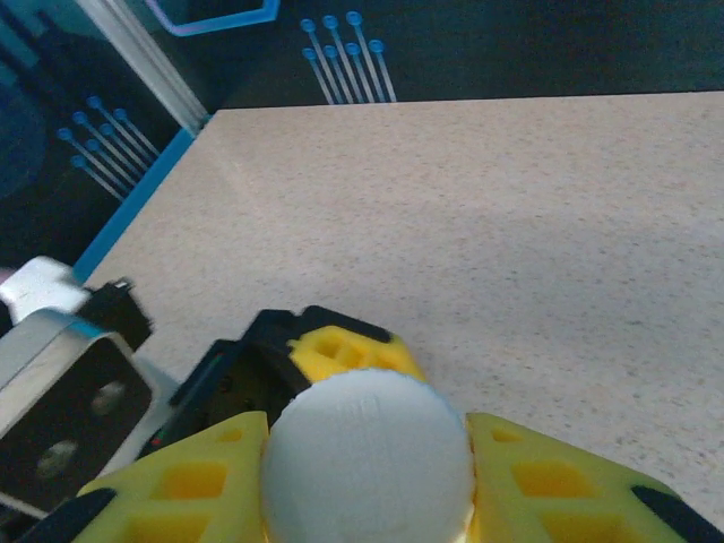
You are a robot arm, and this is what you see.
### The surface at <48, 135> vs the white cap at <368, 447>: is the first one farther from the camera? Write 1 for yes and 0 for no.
1

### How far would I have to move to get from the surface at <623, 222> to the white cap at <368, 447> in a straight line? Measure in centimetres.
Roughly 41.6 centimetres

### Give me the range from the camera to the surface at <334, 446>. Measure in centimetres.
Roughly 7.7 centimetres

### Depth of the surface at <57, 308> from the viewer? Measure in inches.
Roughly 4.9 inches

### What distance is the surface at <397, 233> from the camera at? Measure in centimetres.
Roughly 49.9 centimetres

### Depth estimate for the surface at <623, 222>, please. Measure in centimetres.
Roughly 40.9 centimetres

